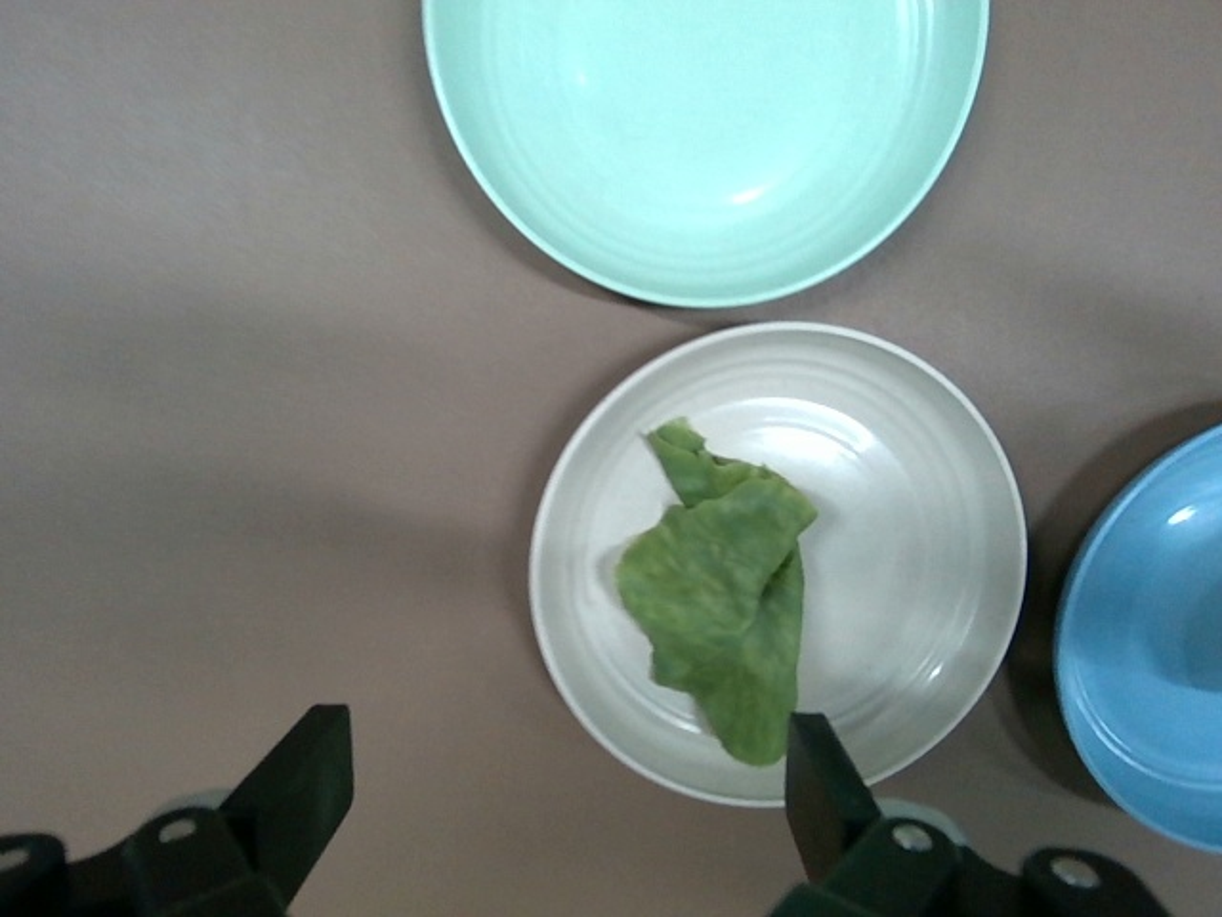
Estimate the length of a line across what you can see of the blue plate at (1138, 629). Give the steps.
Physical size ~ 14.7 cm
Edges: (1138, 476), (1138, 818)
Size in pixels = 818 - 476 = 342 px
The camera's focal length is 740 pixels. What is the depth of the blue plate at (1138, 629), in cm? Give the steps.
Depth = focal length * physical size / size in pixels = 740 * 14.7 / 342 = 31.8 cm
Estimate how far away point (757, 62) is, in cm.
28.0
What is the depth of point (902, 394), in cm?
29.3
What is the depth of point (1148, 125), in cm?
29.4
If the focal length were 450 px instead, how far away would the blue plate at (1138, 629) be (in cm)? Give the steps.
Depth = focal length * physical size / size in pixels = 450 * 14.7 / 342 = 19.3 cm
